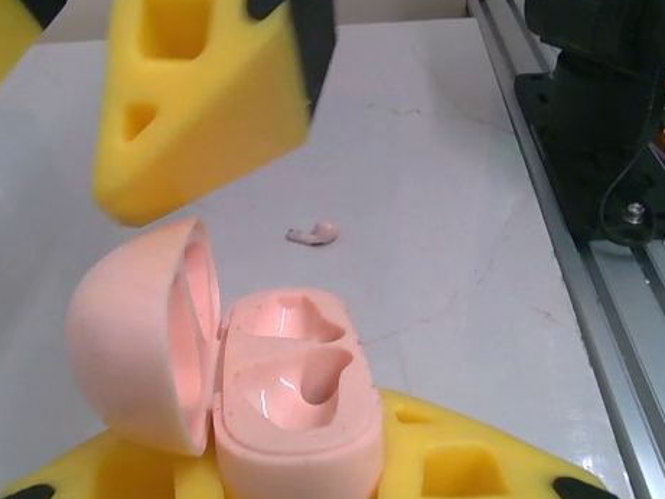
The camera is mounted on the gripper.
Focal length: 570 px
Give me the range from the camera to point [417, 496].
About 64 millimeters
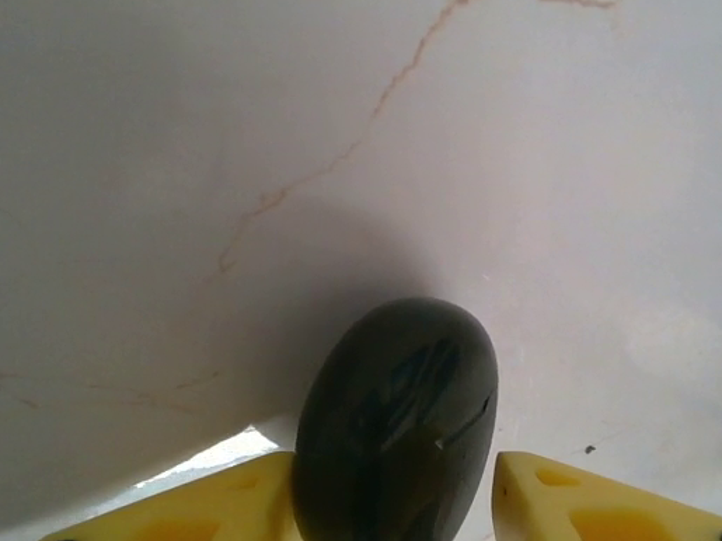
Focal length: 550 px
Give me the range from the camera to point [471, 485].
About 91 millimeters
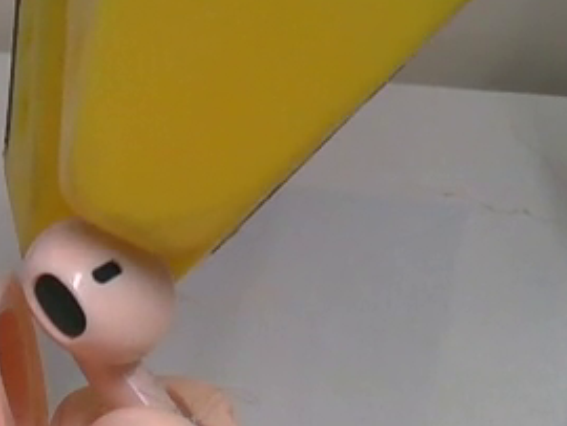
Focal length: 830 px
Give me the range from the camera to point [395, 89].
About 624 millimeters
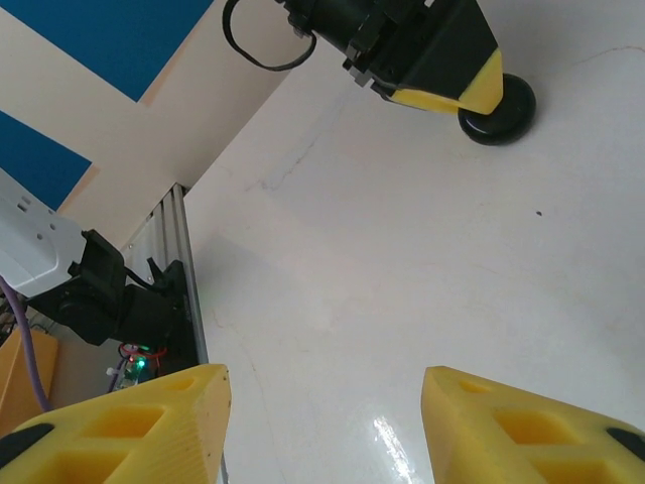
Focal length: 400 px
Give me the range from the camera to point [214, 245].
About 498 millimeters
